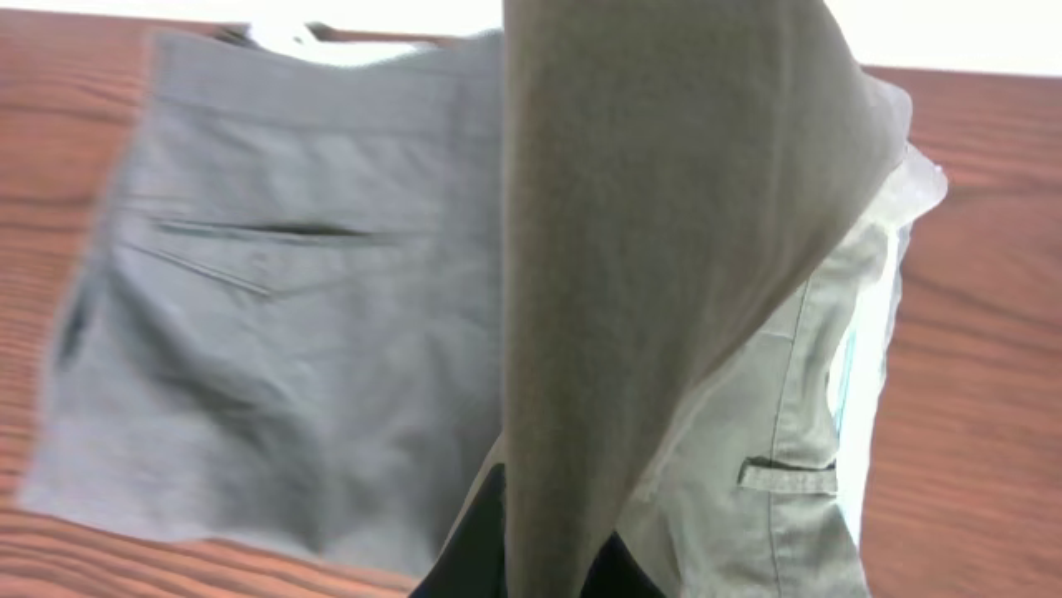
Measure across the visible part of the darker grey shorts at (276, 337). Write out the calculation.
Actual size ≈ 25.1 cm
Opposite edges: (248, 542), (315, 65)
Size in pixels = √((315 − 248)² + (542 − 65)²) = 482 px
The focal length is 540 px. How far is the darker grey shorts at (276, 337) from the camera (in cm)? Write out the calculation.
Distance from the camera = focal length × actual size ÷ size in pixels = 540 × 25.1 ÷ 482 = 28.1 cm
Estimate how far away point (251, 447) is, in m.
0.258
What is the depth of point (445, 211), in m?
0.274
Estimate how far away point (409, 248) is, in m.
0.272
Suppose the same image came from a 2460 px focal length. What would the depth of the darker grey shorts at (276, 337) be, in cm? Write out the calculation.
Distance from the camera = focal length × actual size ÷ size in pixels = 2460 × 25.1 ÷ 482 = 128.1 cm
